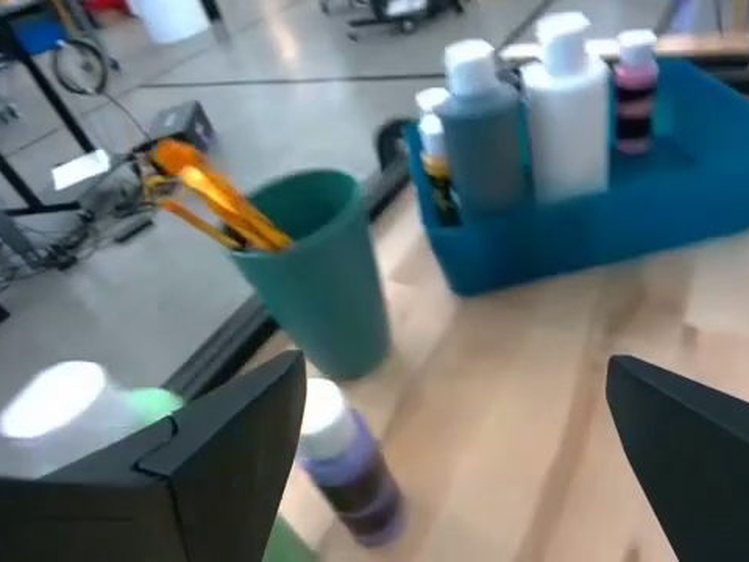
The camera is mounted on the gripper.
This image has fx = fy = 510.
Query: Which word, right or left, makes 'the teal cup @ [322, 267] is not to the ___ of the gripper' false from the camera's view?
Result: Left
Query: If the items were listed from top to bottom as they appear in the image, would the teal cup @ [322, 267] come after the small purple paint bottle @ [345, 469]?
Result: No
